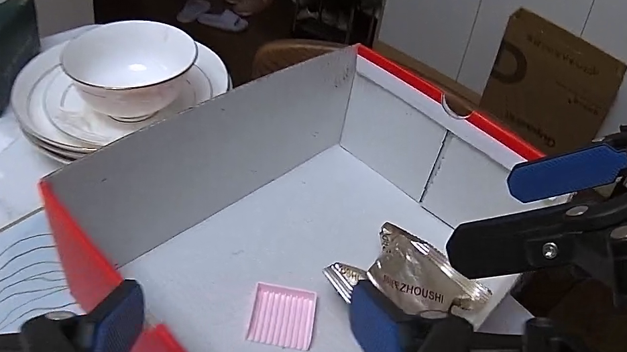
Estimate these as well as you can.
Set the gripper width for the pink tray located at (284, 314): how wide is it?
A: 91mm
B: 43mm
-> B
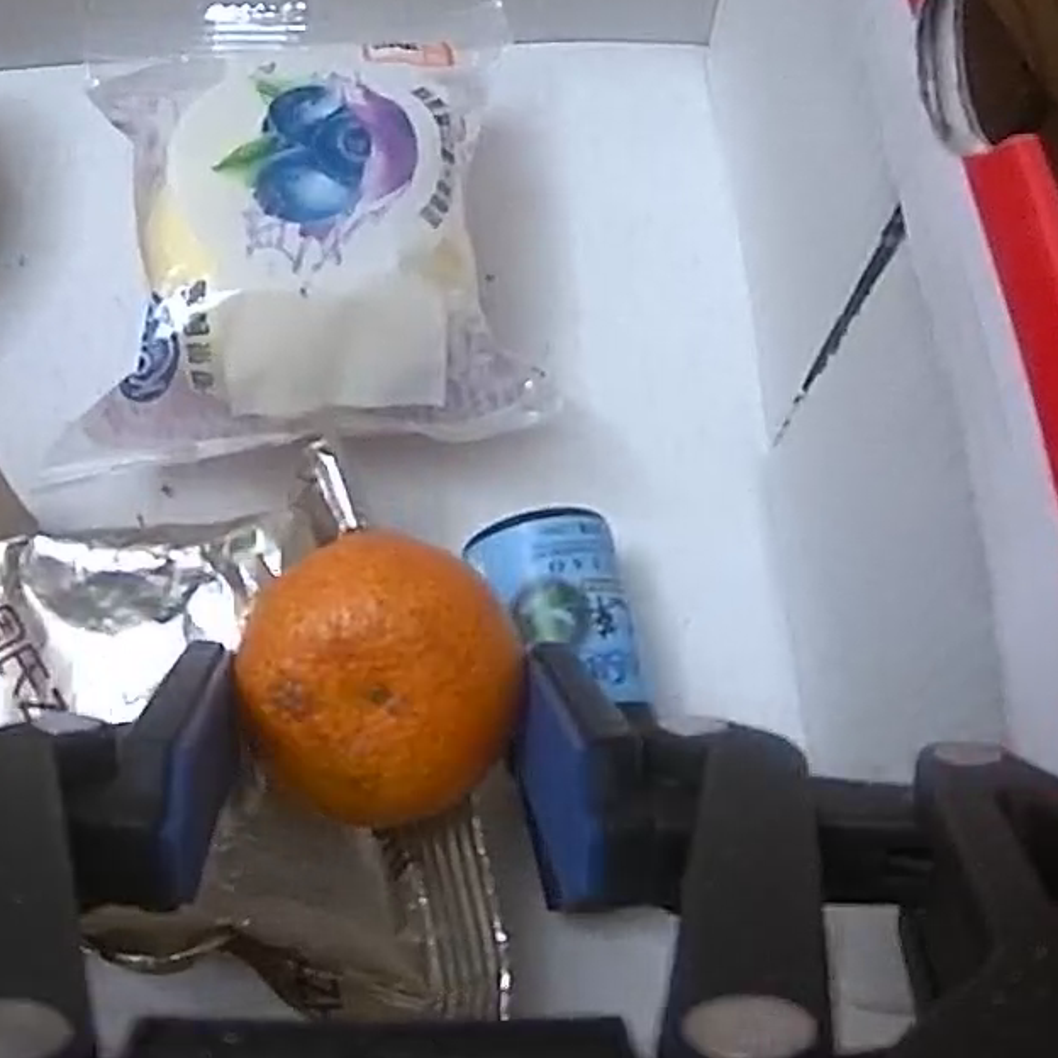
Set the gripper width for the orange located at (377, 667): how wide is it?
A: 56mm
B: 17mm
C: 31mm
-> C
